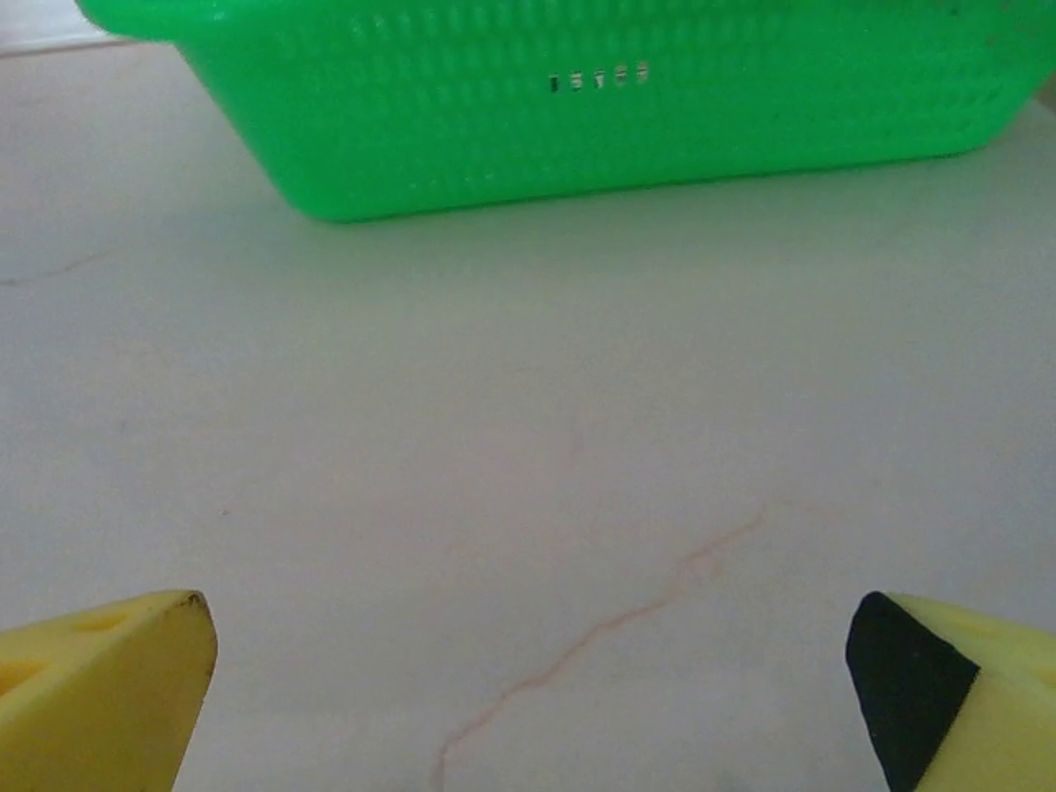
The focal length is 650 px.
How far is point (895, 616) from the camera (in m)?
0.08
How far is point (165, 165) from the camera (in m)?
0.30
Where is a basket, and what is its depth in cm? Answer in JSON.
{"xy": [375, 108], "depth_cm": 20.9}
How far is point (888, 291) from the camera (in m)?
0.22
